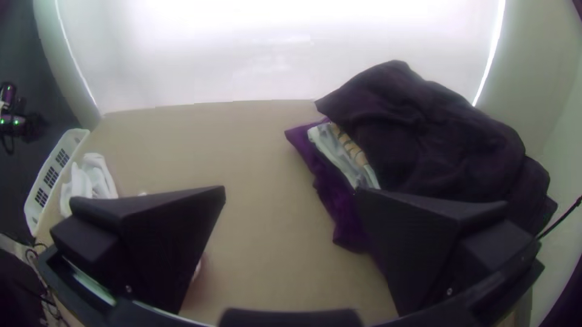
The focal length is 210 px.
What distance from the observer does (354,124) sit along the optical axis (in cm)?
25.8

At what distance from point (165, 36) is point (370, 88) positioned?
65.2 cm

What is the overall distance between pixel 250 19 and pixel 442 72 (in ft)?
1.991

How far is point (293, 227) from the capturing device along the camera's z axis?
0.294 meters

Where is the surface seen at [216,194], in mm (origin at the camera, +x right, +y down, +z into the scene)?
(-36, 27, 94)

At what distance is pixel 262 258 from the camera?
0.260m

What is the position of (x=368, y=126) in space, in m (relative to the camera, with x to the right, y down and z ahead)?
(0.093, -0.015, 0.241)

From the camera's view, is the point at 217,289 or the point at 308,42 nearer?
the point at 217,289

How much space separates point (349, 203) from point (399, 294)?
0.215m

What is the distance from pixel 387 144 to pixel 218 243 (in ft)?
0.904

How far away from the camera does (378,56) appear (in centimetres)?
52.7

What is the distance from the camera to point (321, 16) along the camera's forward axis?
47.5 centimetres

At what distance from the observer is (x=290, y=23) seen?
500 mm

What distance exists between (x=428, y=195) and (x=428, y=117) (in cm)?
10.7

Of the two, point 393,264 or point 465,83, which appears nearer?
point 393,264

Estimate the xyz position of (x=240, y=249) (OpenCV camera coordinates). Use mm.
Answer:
(-75, 164, 271)

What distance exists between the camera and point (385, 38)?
0.486 meters

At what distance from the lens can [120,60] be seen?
1.987 ft

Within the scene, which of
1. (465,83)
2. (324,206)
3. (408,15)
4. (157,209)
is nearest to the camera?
(157,209)

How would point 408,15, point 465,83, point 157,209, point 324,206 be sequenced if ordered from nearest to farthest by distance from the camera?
point 157,209
point 324,206
point 408,15
point 465,83

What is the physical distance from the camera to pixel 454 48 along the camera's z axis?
1.462 feet

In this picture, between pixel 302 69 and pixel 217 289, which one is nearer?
pixel 217 289

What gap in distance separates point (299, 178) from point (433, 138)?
232 millimetres
